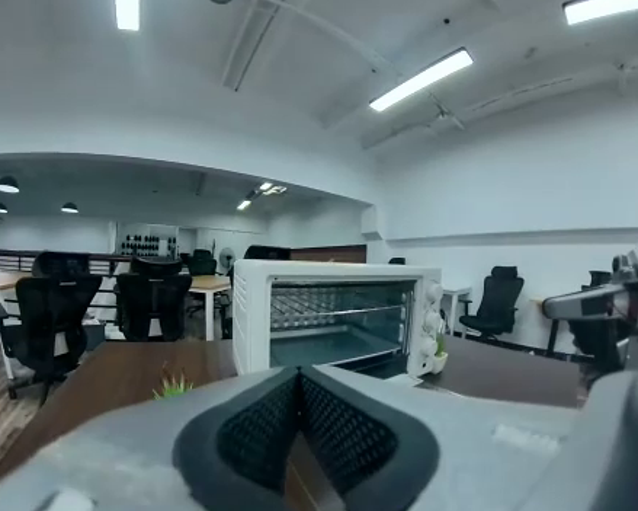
is the surface at x=396, y=379 further away than 0.8 feet from cam
True or false?
True.
How much farther from the camera is the surface at x=317, y=213 than the oven near x=330, y=321 in feet? Number only.
12.5
Estimate depth: the surface at x=446, y=89. Answer in feet. Number only.
6.5
Is it the surface at x=480, y=136 or the surface at x=388, y=120 that's closer to the camera?
surface at x=480, y=136
Give the depth of the surface at x=297, y=318 relative to the camera. Answer in feet. Number only.
1.9
